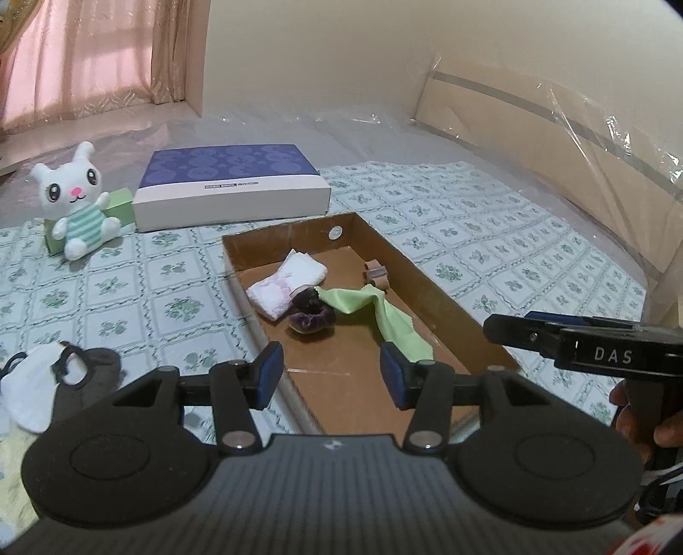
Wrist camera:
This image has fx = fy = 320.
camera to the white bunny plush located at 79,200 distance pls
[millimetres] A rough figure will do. 370
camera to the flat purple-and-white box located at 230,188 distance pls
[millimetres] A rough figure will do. 518
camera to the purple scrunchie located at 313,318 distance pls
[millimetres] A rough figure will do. 353
